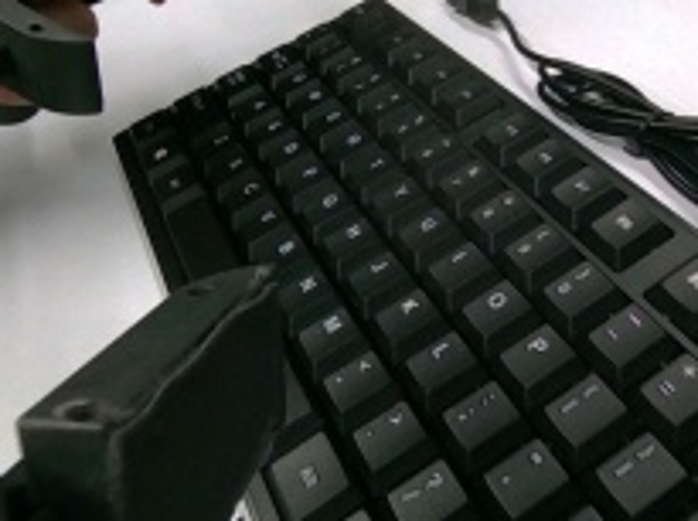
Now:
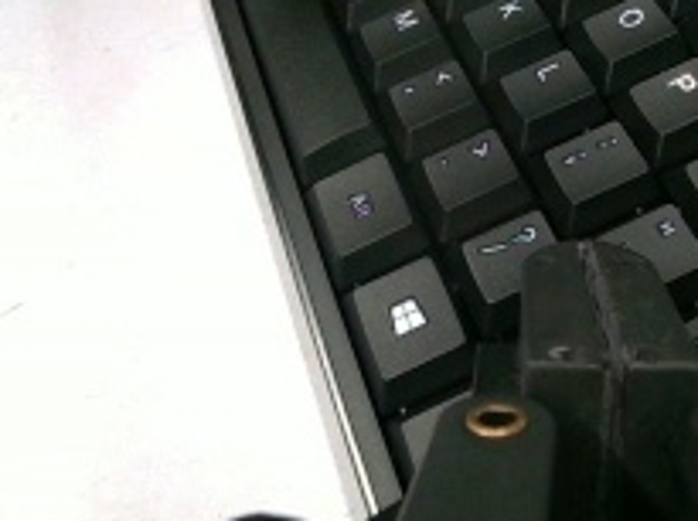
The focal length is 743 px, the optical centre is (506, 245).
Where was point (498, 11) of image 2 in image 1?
[401, 308]
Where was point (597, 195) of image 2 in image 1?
[485, 441]
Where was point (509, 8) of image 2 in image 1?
[408, 305]
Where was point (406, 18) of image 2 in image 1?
[333, 323]
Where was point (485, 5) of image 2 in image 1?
[391, 304]
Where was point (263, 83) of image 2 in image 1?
hidden
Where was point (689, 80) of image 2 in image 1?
[542, 342]
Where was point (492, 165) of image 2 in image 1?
[405, 429]
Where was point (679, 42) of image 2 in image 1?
[534, 313]
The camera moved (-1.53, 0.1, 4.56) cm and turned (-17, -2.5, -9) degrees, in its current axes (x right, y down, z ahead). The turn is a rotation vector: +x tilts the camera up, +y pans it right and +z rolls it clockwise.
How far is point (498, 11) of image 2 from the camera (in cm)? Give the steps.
Match in image 1: (401, 308)
Lens distortion: small
With the camera's turn undone = (401, 308) rotated by (17, 2.5, 9) degrees = (441, 71)
Disparity in y = 71 − 11 = 60 px
Pixels from centre = 71 − 245 = -174 px
Depth = (focal length × move down − pixels from centre × move ahead) / disparity = (743 × 0.1 − (-174) × 4.56) / 60 = (74.3 − (-793.44)) / 60 = 867.74 / 60 = 14.5 cm
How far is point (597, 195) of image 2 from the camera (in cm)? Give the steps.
Match in image 1: (485, 441)
Lens distortion: small
With the camera's turn undone = (485, 441) rotated by (17, 2.5, 9) degrees = (505, 214)
Disparity in x = 505 − 597 = -92 px
Pixels from centre = 505 − 506 = -1 px
Depth = (focal length × move right − pixels from centre × move ahead) / disparity = (743 × (-1.53) − (-1) × 4.56) / (-92) = (-1136.79 − (-4.56)) / (-92) = -1132.23 / (-92) = 12.3 cm
